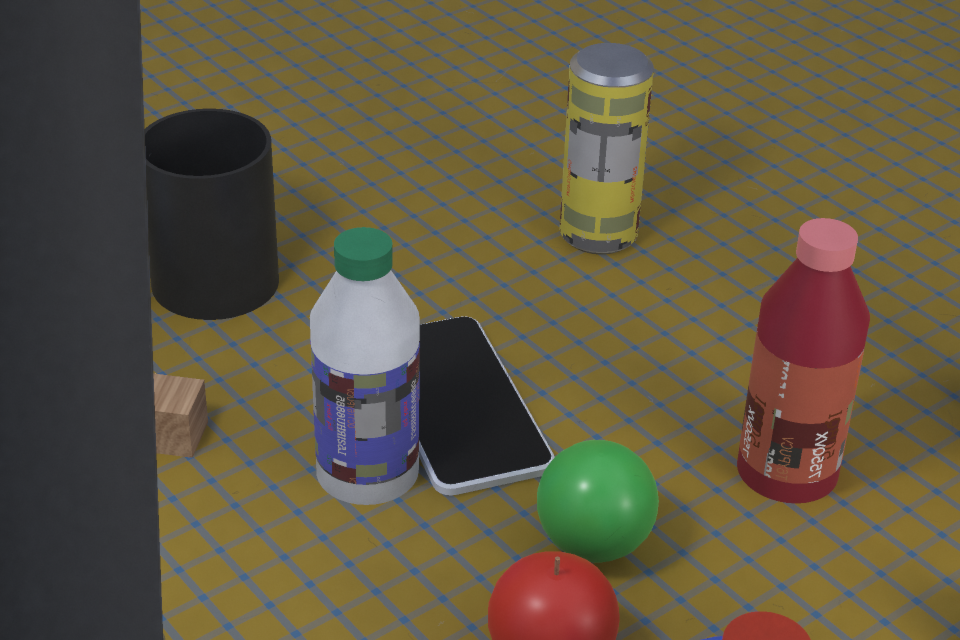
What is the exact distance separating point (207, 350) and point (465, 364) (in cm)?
16.0

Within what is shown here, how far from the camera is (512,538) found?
0.946m

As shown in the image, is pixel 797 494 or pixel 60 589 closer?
pixel 60 589

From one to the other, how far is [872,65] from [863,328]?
52.1cm

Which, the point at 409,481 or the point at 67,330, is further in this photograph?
the point at 409,481

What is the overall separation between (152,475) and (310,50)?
889 millimetres

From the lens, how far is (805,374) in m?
0.919

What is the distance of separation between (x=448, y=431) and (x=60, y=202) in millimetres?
564

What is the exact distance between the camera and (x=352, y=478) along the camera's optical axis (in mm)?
953

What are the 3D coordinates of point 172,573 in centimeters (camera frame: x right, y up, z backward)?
(-16.2, -13.4, -91.9)

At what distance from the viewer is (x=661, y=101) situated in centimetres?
132.7

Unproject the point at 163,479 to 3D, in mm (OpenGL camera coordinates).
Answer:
(-177, -89, -977)

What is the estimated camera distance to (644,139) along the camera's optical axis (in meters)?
1.121

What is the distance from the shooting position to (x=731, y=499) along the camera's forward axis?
0.975 metres

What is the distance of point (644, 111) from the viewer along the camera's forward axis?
1.104 meters

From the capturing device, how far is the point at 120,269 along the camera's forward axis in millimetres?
480
